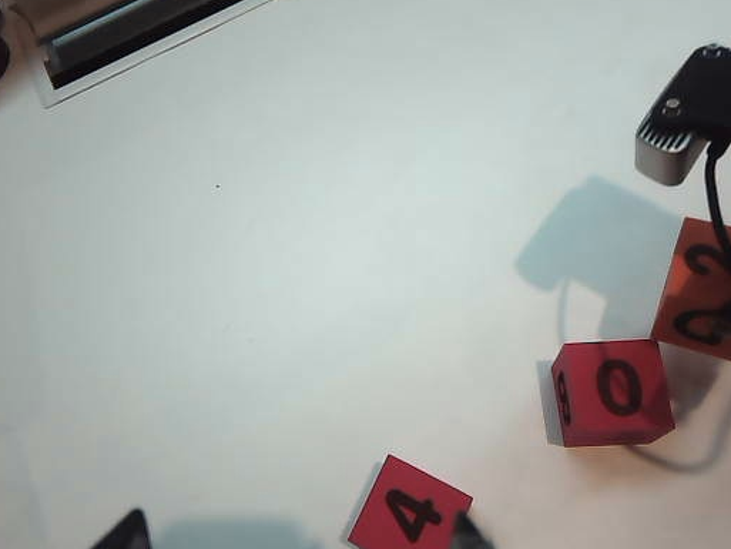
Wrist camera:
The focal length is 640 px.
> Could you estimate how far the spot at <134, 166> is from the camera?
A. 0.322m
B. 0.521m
B. 0.521m
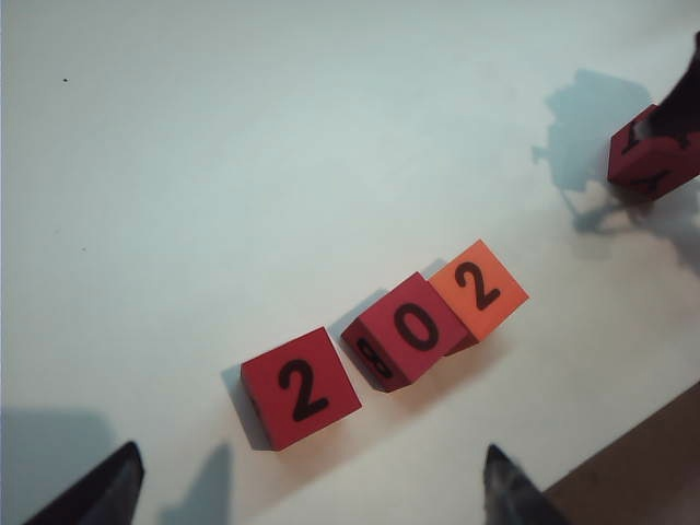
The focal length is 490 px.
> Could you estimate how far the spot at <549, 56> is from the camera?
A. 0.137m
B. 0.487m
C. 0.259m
B. 0.487m
